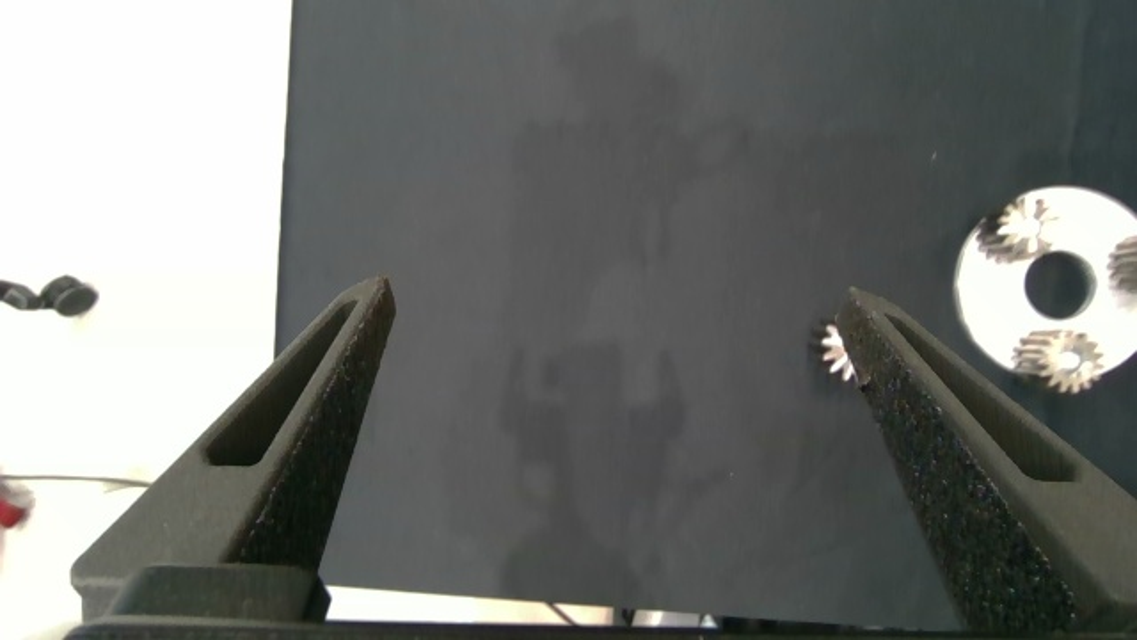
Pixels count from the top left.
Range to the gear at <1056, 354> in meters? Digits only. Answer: 0.412
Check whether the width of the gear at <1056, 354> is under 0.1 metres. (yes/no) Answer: yes
